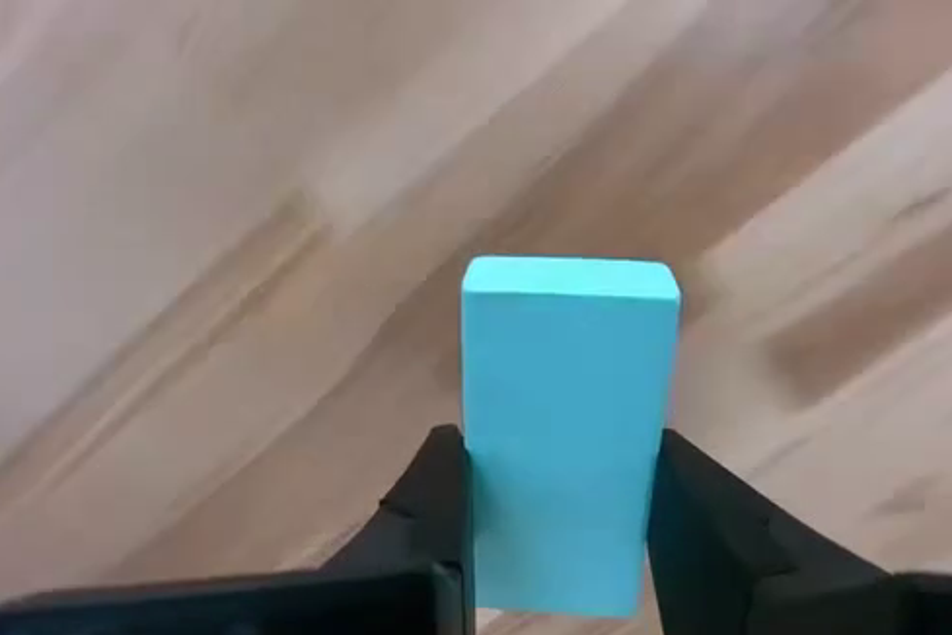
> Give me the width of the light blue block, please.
2.8 centimetres
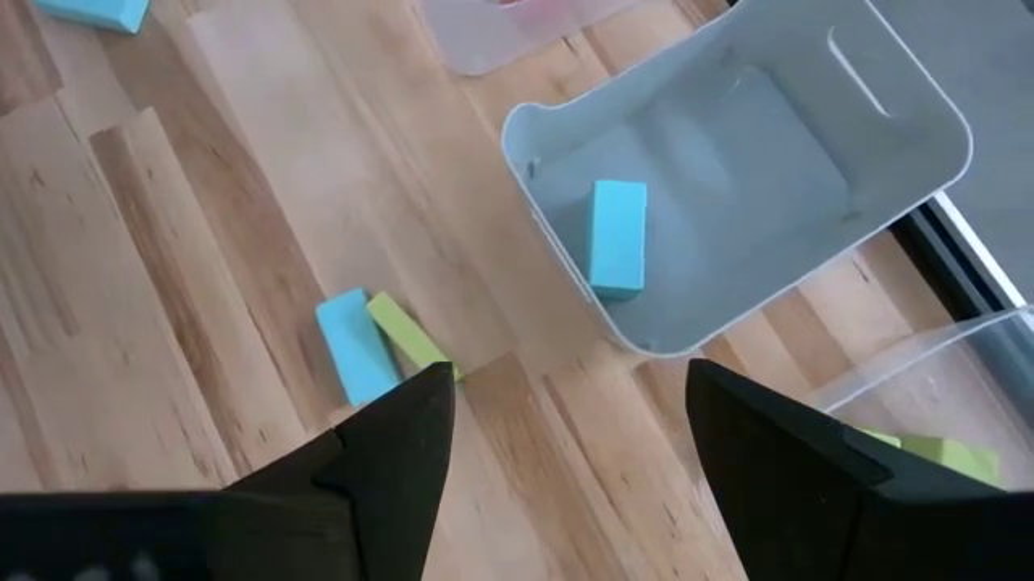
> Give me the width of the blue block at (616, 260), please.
2.9 centimetres
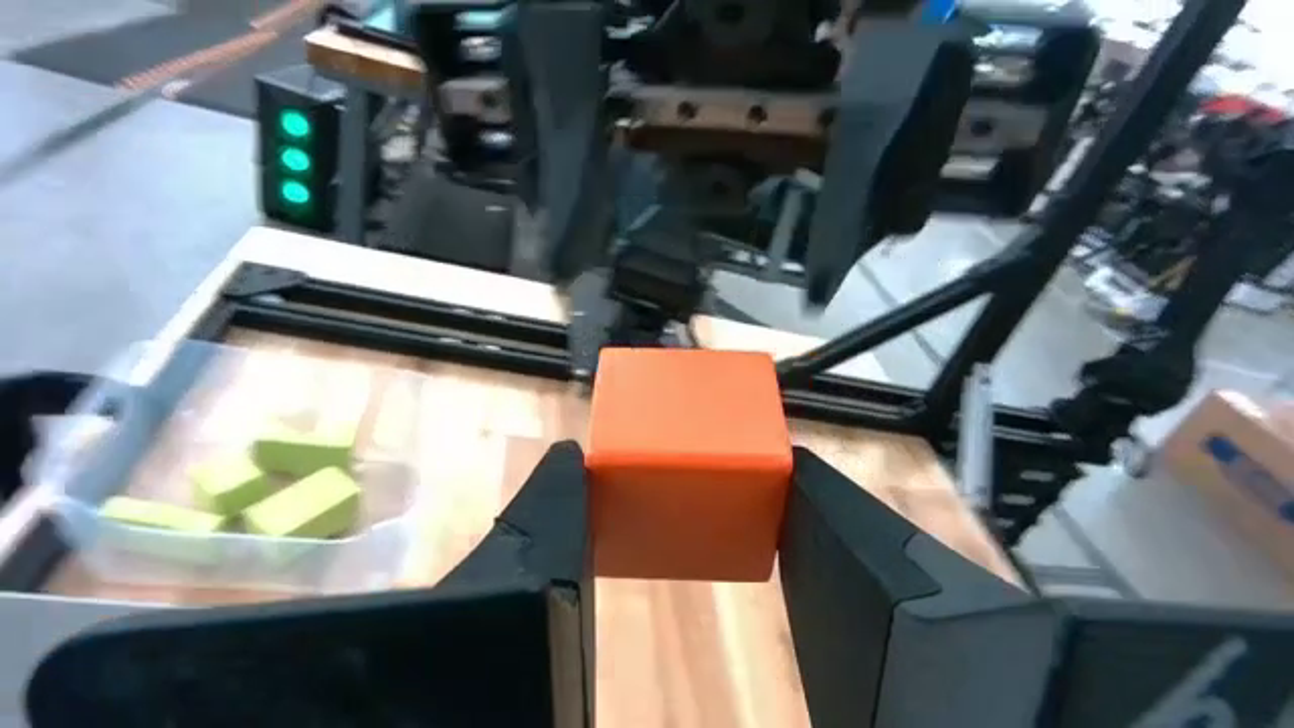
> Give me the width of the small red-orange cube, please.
3.0 centimetres
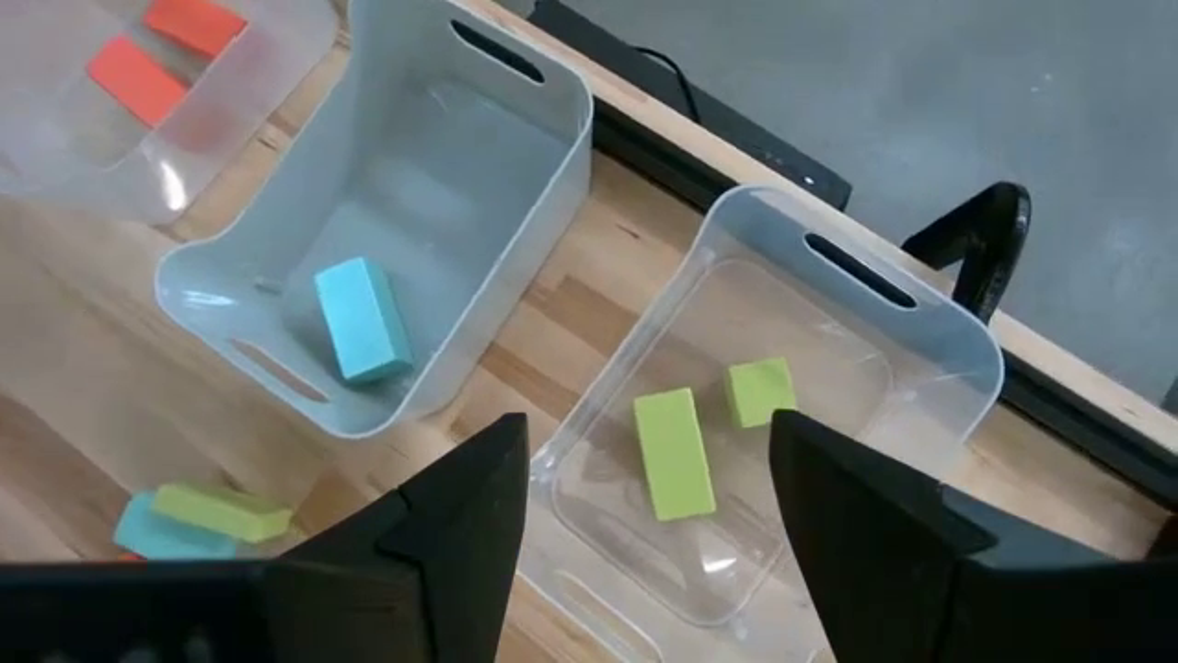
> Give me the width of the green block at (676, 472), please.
3.0 centimetres
